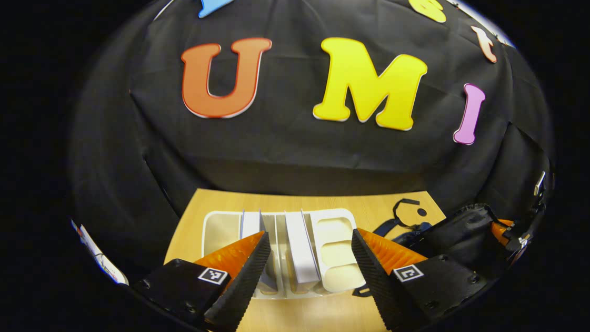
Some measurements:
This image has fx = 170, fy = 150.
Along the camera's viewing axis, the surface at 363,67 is 34.0 cm out.
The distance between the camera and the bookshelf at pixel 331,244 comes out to 29.3 cm.
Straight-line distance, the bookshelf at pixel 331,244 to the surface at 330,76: 44.6 cm.
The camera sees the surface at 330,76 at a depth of 36.7 cm.
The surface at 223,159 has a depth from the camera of 53.3 cm.
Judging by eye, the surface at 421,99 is 37.1 cm from the camera.
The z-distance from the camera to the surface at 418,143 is 46.9 cm.
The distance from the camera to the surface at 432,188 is 62.9 cm.
